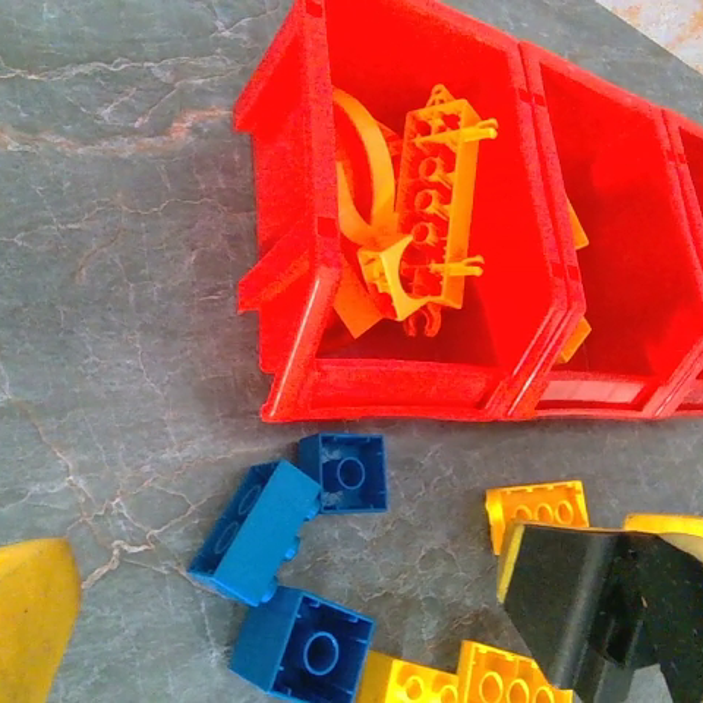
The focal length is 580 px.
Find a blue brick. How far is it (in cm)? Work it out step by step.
Location: (302, 645)
Edges: (242, 628), (362, 668)
Size in pixels = sqrt((362 - 242)**2 + (668 - 628)**2) = 126 px
Actual size ~ 4.5 cm
Distance = focal length * actual size / size in pixels = 580 * 4.5 / 126 = 20.7 cm
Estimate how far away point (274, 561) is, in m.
0.20
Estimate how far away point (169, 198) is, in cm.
24.9
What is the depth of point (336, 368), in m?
0.22
